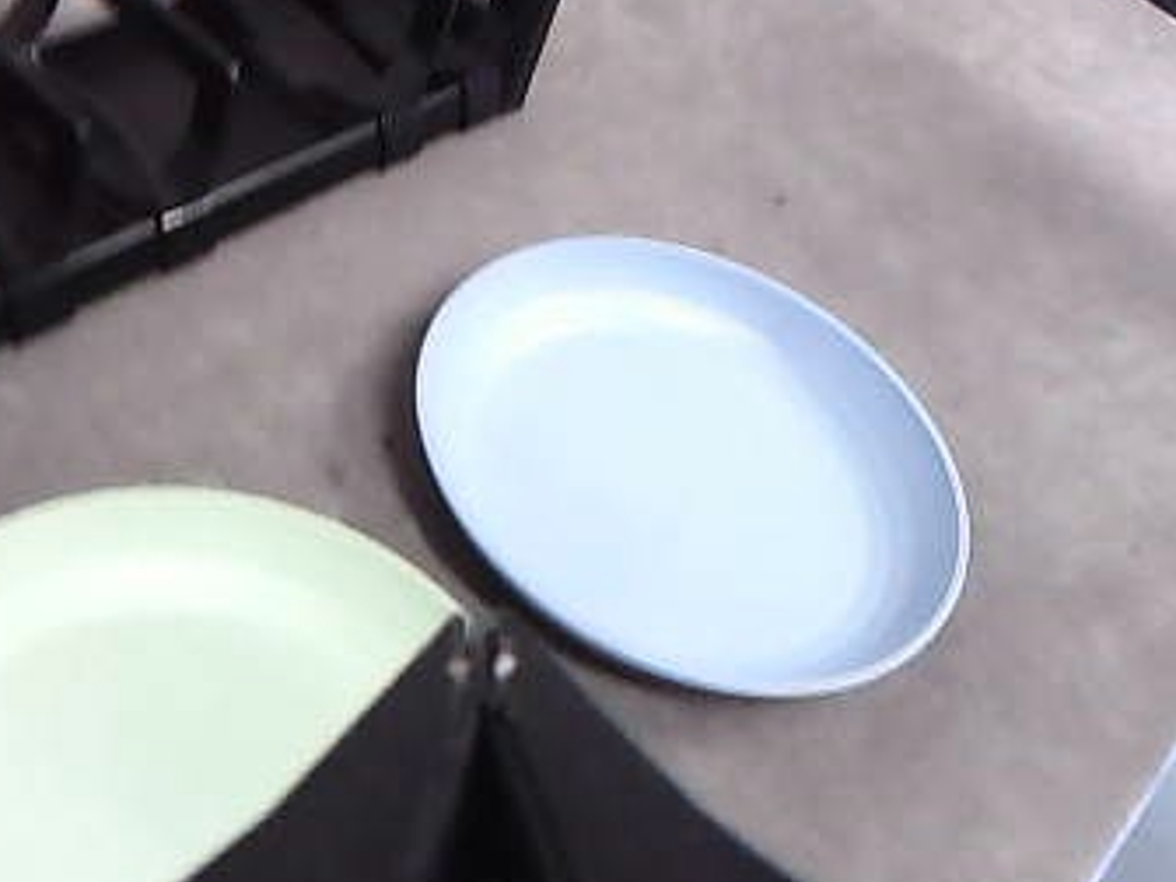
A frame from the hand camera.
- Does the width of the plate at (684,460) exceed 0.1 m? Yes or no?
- Yes.
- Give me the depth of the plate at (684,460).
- That's 0.567 m.
